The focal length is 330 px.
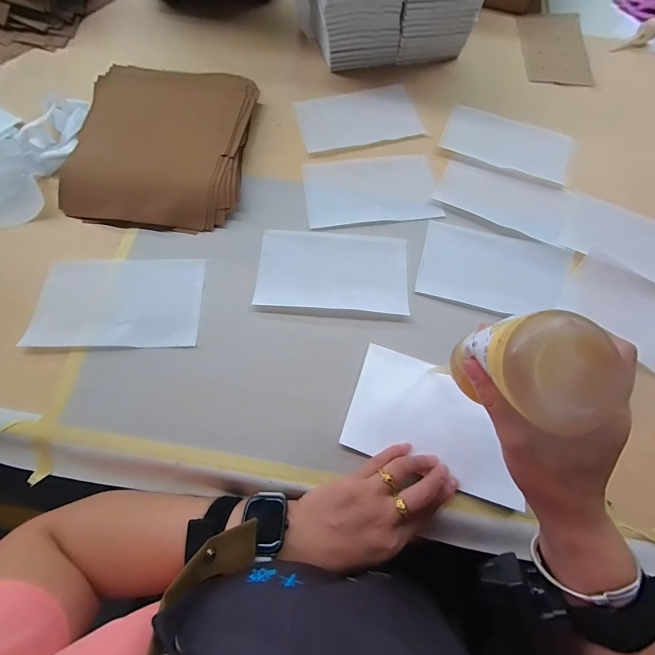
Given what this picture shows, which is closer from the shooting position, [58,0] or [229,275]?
[229,275]

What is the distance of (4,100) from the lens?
480 mm

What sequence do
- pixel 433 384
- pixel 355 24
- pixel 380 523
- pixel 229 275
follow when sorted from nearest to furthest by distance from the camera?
pixel 380 523 < pixel 433 384 < pixel 229 275 < pixel 355 24

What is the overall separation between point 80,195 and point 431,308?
0.45 metres

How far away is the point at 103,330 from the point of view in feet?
1.13

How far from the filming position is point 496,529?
30.9 centimetres

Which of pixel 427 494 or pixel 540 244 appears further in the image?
pixel 540 244

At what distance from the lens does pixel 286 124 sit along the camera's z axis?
478 millimetres

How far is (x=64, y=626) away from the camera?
211mm

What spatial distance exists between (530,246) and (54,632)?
0.56 m

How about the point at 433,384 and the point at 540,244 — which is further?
the point at 540,244

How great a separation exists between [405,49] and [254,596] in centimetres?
70.1

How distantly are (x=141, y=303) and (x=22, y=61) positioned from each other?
486 mm

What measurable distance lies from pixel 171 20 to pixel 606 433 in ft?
2.73

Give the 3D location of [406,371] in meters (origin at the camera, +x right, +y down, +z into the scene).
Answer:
(0.086, 0.048, 0.353)

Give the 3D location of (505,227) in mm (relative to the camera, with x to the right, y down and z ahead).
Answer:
(234, -131, 430)

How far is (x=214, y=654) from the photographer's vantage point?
0.18 metres

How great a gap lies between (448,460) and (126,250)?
437mm

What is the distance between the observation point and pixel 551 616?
0.701 feet

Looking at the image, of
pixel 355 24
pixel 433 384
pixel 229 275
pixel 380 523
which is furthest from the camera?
pixel 355 24

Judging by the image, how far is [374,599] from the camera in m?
0.23

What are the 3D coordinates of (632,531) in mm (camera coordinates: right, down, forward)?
(288, 192, 307)

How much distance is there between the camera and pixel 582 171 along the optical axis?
0.50 metres
